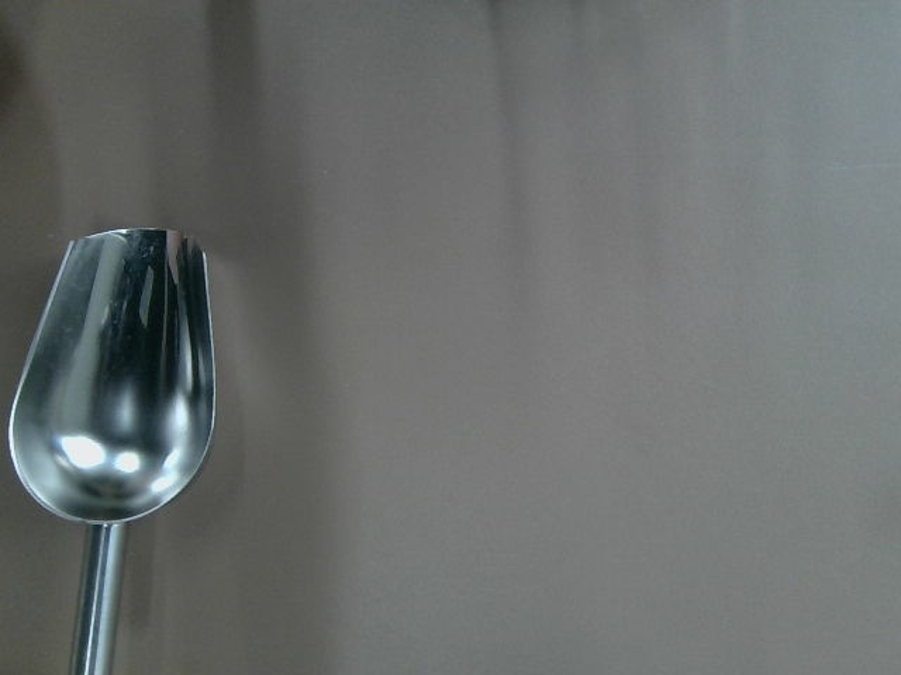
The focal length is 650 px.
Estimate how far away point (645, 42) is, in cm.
34.2
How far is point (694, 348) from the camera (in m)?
0.347
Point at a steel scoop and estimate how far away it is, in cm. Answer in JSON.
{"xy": [120, 380], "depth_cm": 31.1}
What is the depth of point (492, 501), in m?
0.351
